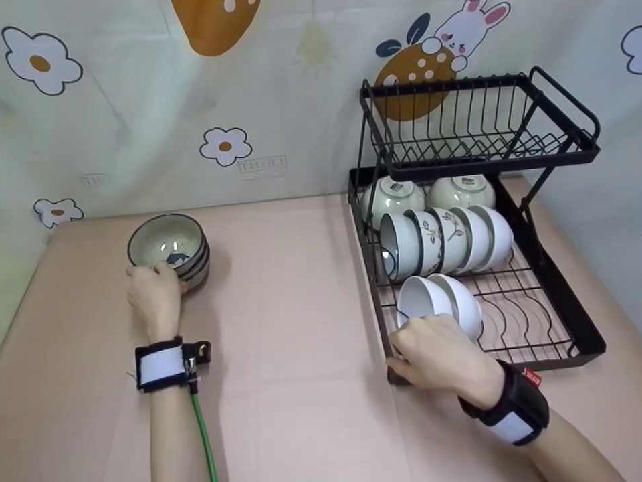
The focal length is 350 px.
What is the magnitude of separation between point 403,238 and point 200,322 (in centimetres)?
35.4

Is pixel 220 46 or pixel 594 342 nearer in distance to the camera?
pixel 220 46

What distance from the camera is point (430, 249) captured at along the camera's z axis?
0.532 m

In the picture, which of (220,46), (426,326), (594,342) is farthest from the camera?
(594,342)

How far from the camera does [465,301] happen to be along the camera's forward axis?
0.471 m

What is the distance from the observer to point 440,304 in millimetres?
464

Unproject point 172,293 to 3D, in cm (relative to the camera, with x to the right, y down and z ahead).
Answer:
(-19.7, 6.9, 45.7)

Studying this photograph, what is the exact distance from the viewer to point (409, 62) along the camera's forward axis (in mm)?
529

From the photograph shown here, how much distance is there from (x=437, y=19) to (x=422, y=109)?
0.603 feet

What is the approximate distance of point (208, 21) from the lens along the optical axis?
16.32 inches

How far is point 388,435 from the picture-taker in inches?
18.32

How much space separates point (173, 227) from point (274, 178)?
21.6cm

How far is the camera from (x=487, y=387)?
1.132ft

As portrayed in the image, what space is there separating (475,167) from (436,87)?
17.0 centimetres

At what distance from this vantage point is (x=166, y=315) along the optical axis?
17.23 inches

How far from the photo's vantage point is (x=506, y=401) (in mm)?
337

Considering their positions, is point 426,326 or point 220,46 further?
point 220,46

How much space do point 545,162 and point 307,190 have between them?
1.387 feet

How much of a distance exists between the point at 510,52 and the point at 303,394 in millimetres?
603

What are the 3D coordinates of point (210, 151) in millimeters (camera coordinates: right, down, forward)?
(-192, -156, 602)

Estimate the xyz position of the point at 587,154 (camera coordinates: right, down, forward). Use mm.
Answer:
(329, -106, 439)

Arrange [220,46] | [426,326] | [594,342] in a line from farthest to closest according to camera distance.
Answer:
[594,342] > [220,46] > [426,326]
